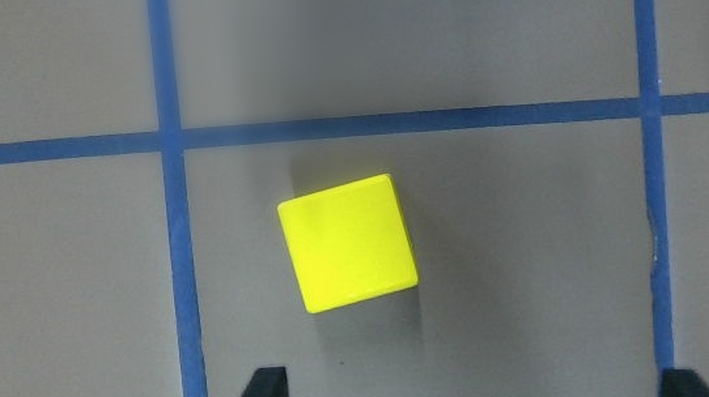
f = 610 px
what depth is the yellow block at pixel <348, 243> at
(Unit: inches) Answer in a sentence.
Its depth is about 9.8 inches.

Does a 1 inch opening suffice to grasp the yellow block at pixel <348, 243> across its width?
no

